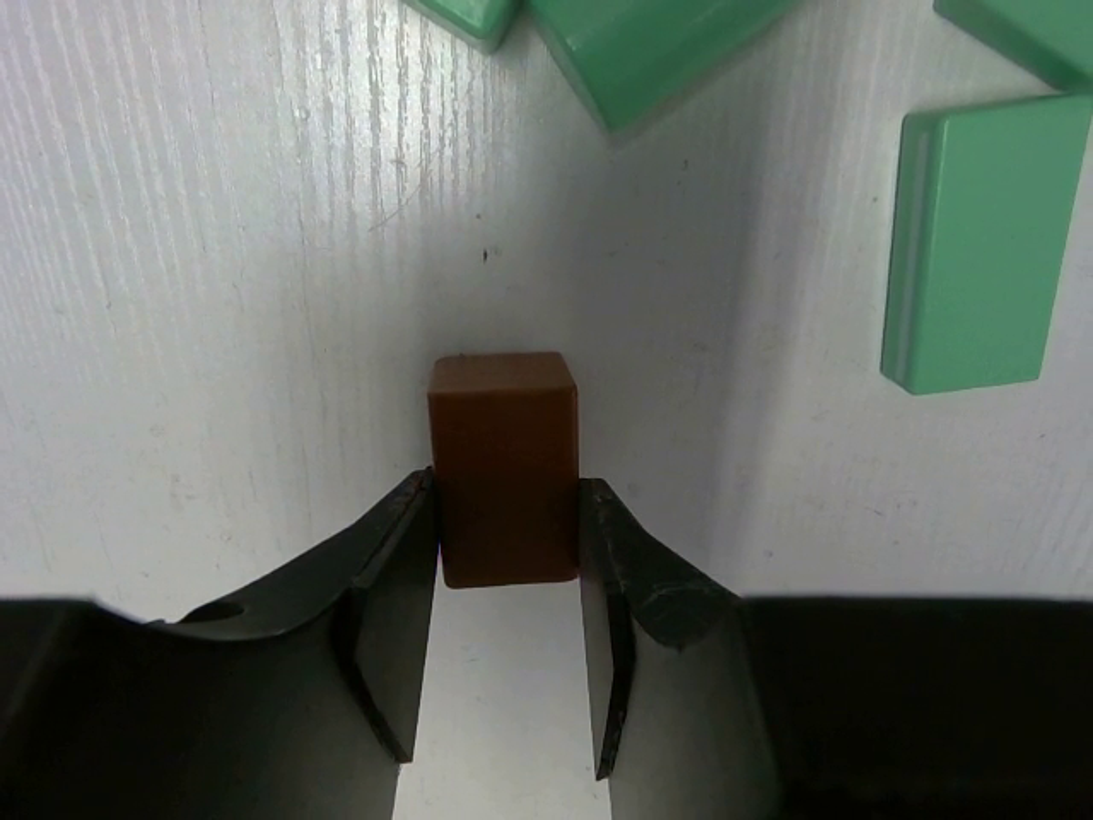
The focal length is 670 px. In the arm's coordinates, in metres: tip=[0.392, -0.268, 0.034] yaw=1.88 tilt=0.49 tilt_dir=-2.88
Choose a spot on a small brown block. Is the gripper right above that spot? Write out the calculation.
Small brown block: pixel (502, 410)
Going straight down, the gripper lands at: (509, 491)
Error right in the picture ≈ -0.001 m
Error up in the picture ≈ 0.022 m
Picture right, in the arm's axes = (cos(yaw), sin(yaw)) = (cos(1.88), sin(1.88)) = (-0.304, 0.953)
Picture up, in the arm's axes = (-sin(yaw), cos(yaw)) = (-0.953, -0.304)
Move = error right × picture right + error up × picture up = -0.001 × (-0.304, 0.953) + 0.022 × (-0.953, -0.304) = (-0.021, -0.008) m
Goal = tip + move = (0.392, -0.268) + (-0.021, -0.008) = (0.371, -0.276) m
Length of the move = √((-0.021)² + (-0.008)²) = 0.022 m
Lined up (within 0.02 m)? 0.022 ≥ 0.02, so no
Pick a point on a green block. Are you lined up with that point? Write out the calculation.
Green block: pixel (987, 175)
Going straight down, the gripper lands at: (509, 491)
Error right in the picture ≈ 0.095 m
Error up in the picture ≈ 0.066 m
Picture right, in the arm's axes = (cos(yaw), sin(yaw)) = (cos(1.88), sin(1.88)) = (-0.304, 0.953)
Picture up, in the arm's axes = (-sin(yaw), cos(yaw)) = (-0.953, -0.304)
Move = error right × picture right + error up × picture up = 0.095 × (-0.304, 0.953) + 0.066 × (-0.953, -0.304) = (-0.092, 0.070) m
Goal = tip + move = (0.392, -0.268) + (-0.092, 0.070) = (0.300, -0.198) m
Length of the move = √((-0.092)² + 0.070²) = 0.116 m
Lined up (within 0.02 m)? 0.116 ≥ 0.02, so no
